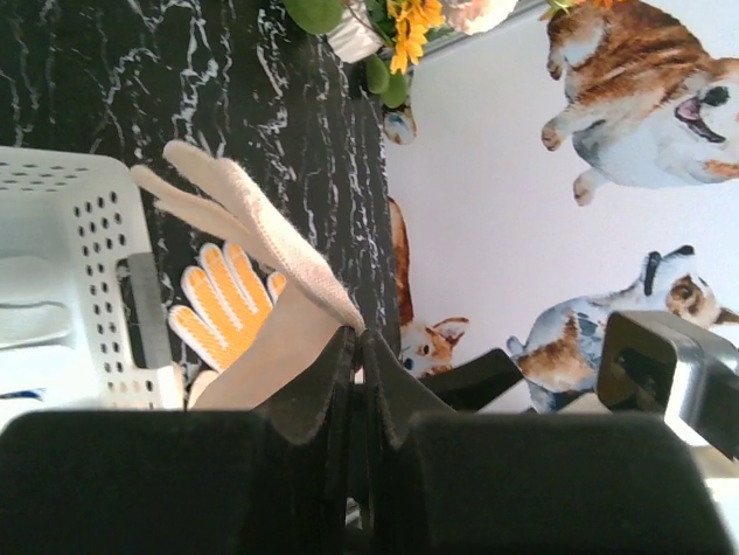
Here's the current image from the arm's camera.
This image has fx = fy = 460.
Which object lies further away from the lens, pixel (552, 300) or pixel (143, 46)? Pixel (552, 300).
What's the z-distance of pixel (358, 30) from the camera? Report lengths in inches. 25.9 inches.
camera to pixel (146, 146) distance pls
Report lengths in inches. 16.2 inches.
